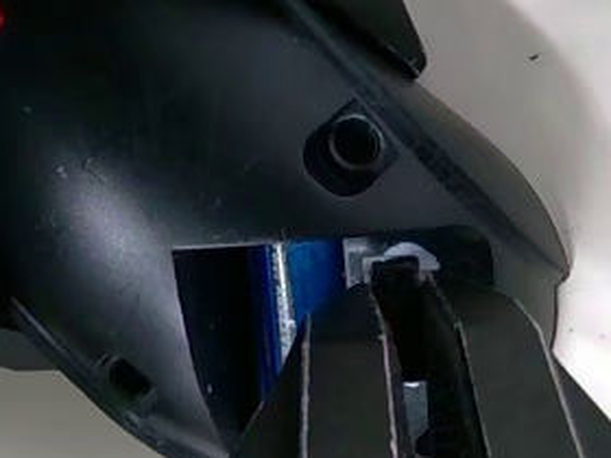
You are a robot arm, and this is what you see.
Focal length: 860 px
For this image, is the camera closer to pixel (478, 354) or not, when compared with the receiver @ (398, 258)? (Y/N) Y
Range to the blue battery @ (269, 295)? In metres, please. 0.110
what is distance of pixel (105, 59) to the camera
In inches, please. 3.9
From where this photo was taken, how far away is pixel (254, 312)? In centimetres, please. 11.3
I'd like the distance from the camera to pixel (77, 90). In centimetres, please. 10.1
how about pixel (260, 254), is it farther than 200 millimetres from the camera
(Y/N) N
